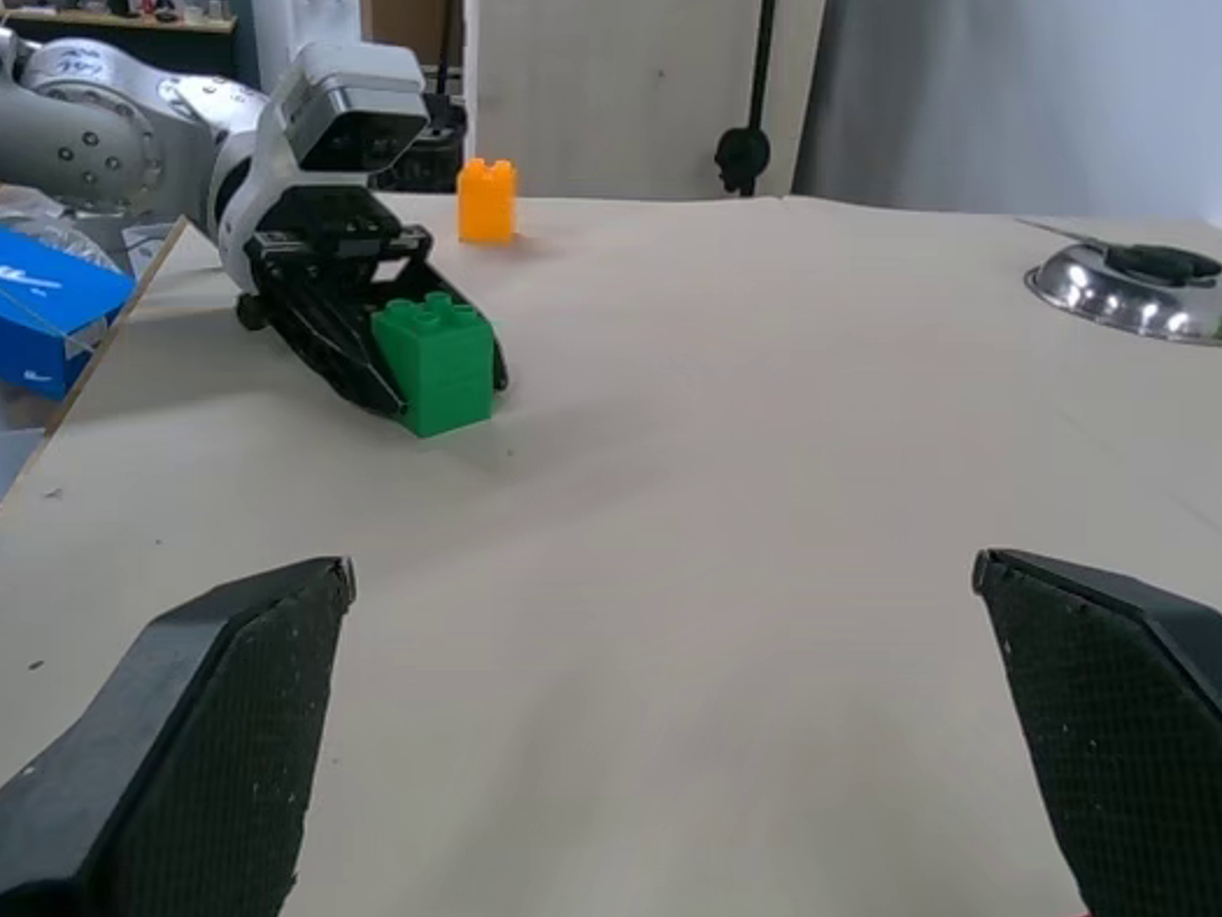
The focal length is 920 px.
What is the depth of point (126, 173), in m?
0.379
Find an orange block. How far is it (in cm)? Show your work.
Position in the image: (487, 187)
Opposite edges: (488, 166), (488, 243)
Size in the image = 243 - 166 = 77 px
True size ~ 4.3 cm
Depth = focal length * true size / size in the image = 920 * 4.3 / 77 = 51.4 cm
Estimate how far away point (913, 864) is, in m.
0.186
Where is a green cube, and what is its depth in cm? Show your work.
Position in the image: (436, 343)
Opposite edges: (424, 301), (460, 427)
Size in the image = sqrt((460 - 424)**2 + (427 - 301)**2) = 131 px
True size ~ 4.7 cm
Depth = focal length * true size / size in the image = 920 * 4.7 / 131 = 33.0 cm
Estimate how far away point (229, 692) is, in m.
0.071
